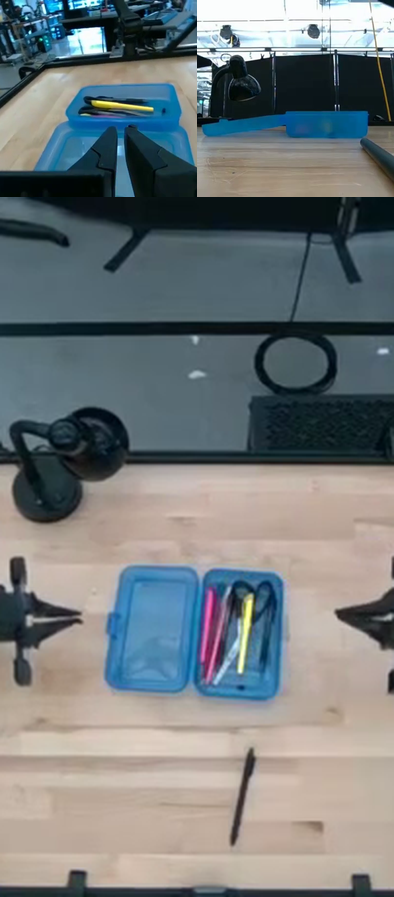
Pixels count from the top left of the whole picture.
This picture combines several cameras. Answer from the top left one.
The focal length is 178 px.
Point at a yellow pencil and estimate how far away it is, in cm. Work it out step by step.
Location: (122, 106)
Edges: (91, 103), (153, 109)
Size in the image = √((153 - 91)² + (109 - 103)²) = 62 px
True size ≈ 13.3 cm
Distance = focal length · true size / size in the image = 178 · 13.3 / 62 = 38.2 cm
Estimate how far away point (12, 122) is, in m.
0.424
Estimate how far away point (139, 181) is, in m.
0.077
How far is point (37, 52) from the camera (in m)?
4.558
